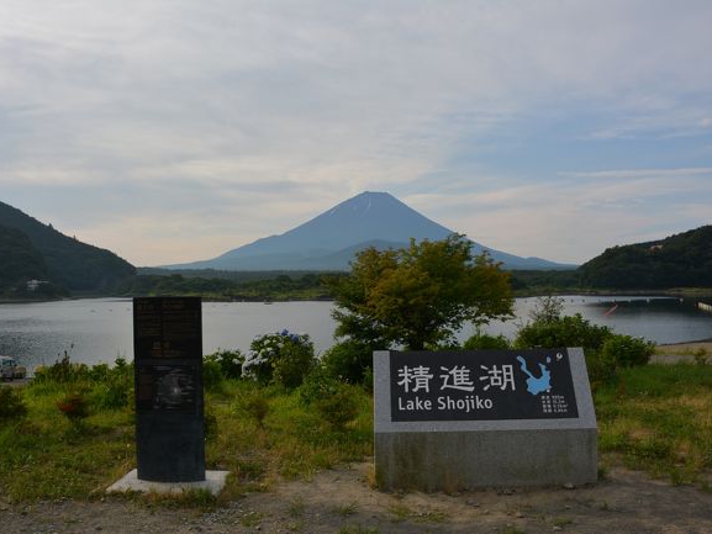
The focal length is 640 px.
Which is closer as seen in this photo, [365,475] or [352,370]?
[365,475]

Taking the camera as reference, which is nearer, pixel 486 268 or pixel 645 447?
pixel 645 447

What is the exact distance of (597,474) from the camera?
275 inches

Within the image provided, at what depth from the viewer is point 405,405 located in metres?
7.06

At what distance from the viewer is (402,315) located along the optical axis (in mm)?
16412

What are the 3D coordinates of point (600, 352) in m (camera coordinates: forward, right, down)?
(15.94, 6.03, 2.11)

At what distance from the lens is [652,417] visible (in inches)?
381

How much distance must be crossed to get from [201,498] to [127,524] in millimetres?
784

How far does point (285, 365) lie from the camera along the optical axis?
14413 mm

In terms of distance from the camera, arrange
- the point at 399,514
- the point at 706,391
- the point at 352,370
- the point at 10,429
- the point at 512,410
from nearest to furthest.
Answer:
1. the point at 399,514
2. the point at 512,410
3. the point at 10,429
4. the point at 706,391
5. the point at 352,370

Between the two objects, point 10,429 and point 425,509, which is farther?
point 10,429

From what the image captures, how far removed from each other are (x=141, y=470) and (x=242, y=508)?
59.0 inches

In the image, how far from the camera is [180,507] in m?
6.25

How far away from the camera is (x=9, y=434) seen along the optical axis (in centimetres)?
853

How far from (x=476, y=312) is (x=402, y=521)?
11901 mm

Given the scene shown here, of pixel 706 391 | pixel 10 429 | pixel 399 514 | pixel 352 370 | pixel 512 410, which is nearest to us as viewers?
pixel 399 514

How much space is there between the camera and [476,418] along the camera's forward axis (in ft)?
22.8

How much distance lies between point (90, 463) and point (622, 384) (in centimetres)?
979

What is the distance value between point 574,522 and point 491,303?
11673 millimetres

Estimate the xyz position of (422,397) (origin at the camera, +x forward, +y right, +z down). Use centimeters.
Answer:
(711, 74, 145)

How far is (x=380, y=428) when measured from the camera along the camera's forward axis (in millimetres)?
6833

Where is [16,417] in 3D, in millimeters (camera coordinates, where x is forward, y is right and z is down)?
(9240, -4933, 2191)

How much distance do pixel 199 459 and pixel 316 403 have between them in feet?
10.3
